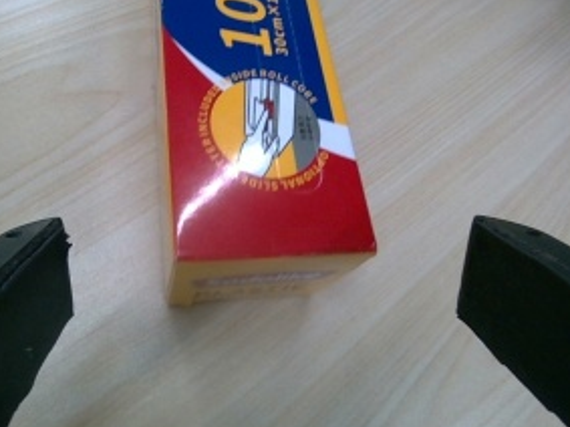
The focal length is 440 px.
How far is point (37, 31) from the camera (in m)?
0.179
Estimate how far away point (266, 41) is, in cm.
14.0
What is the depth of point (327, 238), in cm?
11.6
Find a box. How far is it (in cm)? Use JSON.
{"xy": [266, 228], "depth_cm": 11.4}
